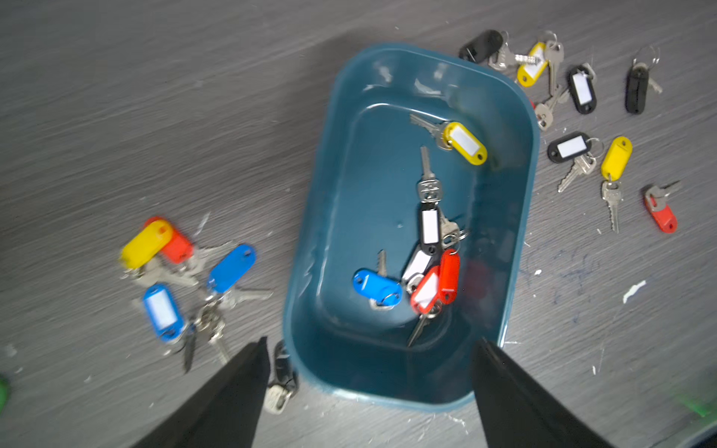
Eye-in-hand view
From the current fingertip position, the black-tagged key at (573, 145) is reached by moving 222 mm to the right, 31 mm up and 205 mm forward.
The along-axis distance from the fingertips to the red tag at (449, 258) works out to 139 mm.
Laterally, the red tag at (449, 258) lies away from the gripper tips by 84 mm to the right.
